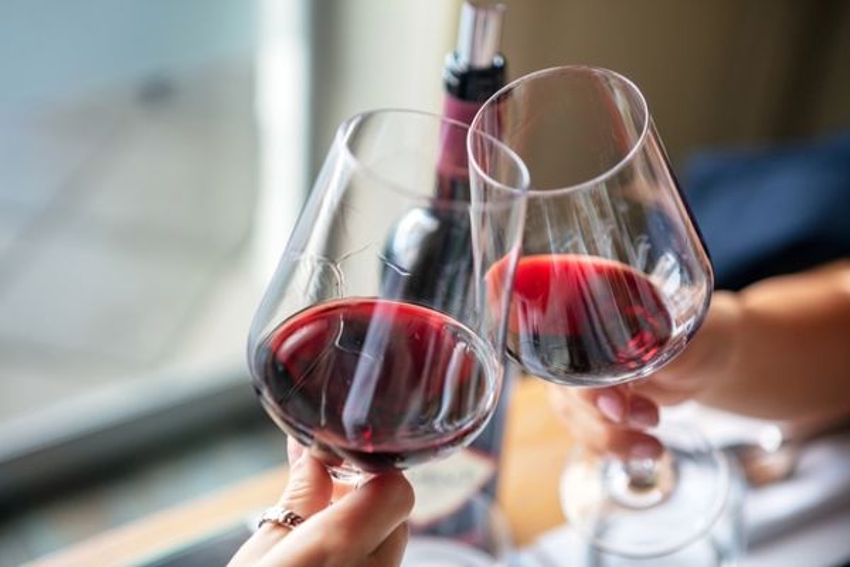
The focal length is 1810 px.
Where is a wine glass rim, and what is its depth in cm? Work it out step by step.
Pixel: (454, 124)
Edge pixels: (337, 128), (527, 184)
Apparent size = sqrt((527 - 337)^2 + (184 - 128)^2) = 198 px
Actual size: about 7.3 cm
Depth = focal length * actual size / apparent size = 1810 * 7.3 / 198 = 66.7 cm
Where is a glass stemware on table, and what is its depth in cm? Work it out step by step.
Pixel: (607, 292)
Edge pixels: (564, 67), (658, 552)
Apparent size = sqrt((658 - 564)^2 + (552 - 67)^2) = 494 px
Actual size: about 19.4 cm
Depth = focal length * actual size / apparent size = 1810 * 19.4 / 494 = 71.1 cm
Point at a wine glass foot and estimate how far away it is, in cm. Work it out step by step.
Pixel: (645, 501)
Edge pixels: (564, 512), (730, 479)
Apparent size = sqrt((730 - 564)^2 + (512 - 479)^2) = 169 px
Actual size: about 8.3 cm
Depth = focal length * actual size / apparent size = 1810 * 8.3 / 169 = 88.9 cm
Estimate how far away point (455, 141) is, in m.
0.709
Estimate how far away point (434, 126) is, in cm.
70.3
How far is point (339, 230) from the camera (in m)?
0.653
